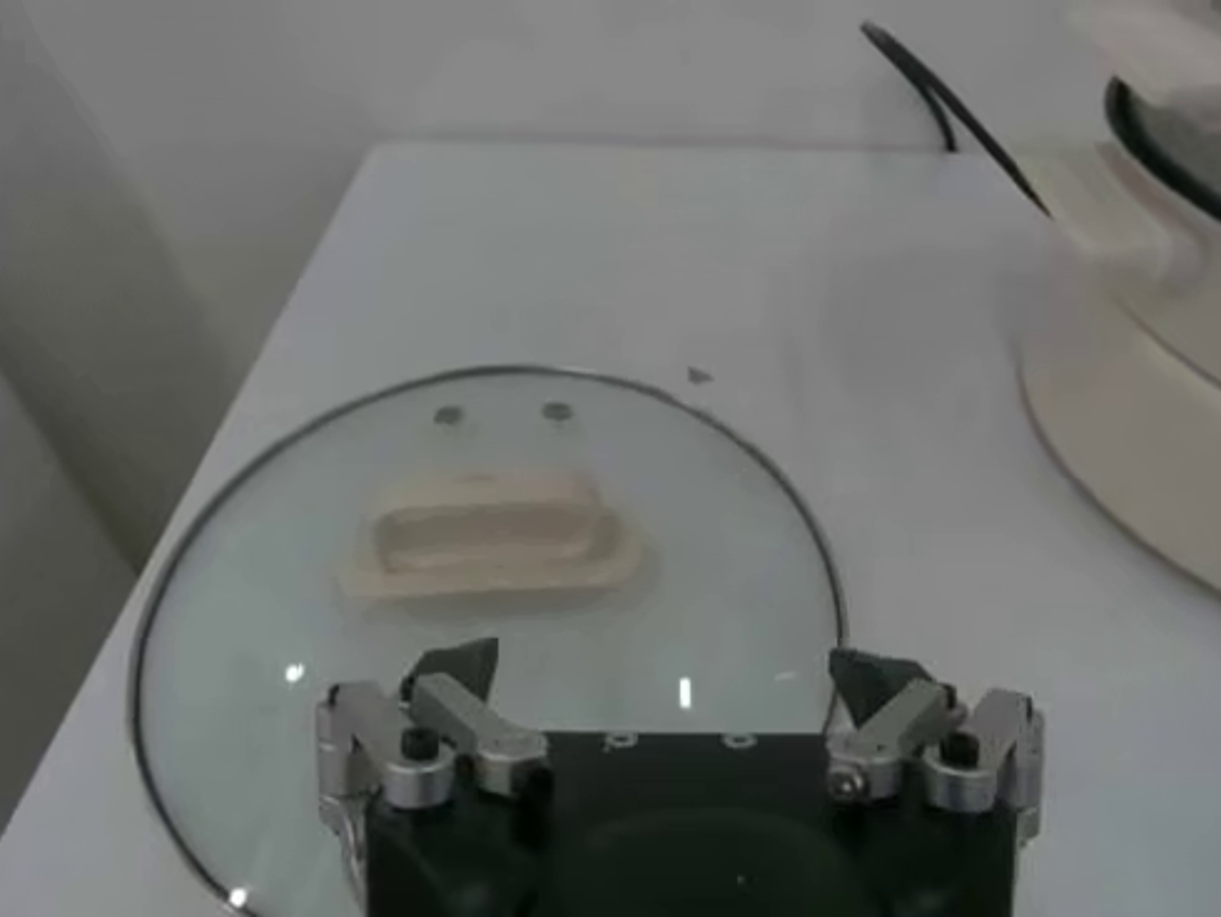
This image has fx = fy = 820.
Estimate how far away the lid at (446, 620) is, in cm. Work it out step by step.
True size ≈ 28.6 cm
Edges: (134, 744), (788, 485)
Size in pixels = √((788 − 134)² + (744 − 485)²) = 703 px
Depth = focal length × true size / size in pixels = 820 × 28.6 / 703 = 33.4 cm
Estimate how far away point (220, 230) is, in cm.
67.6
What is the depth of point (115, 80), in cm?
59.3
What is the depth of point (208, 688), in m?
0.310
